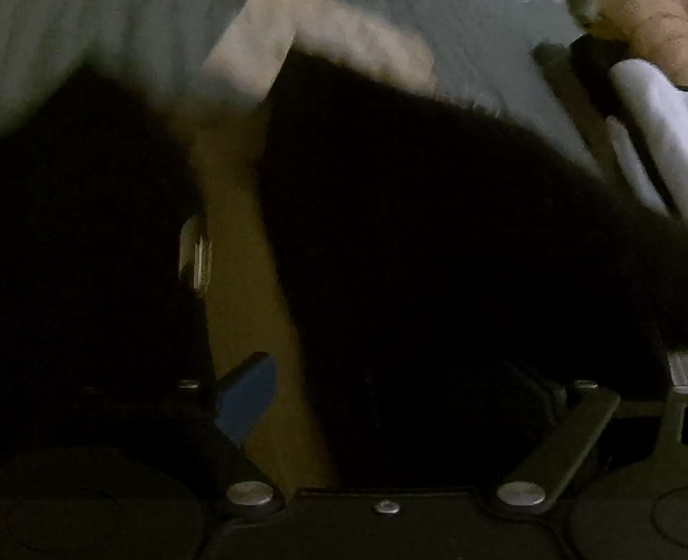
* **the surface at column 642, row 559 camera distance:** 4.3cm.
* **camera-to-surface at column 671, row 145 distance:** 40.2cm.
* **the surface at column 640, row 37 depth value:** 91.5cm.
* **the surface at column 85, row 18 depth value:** 25.3cm.
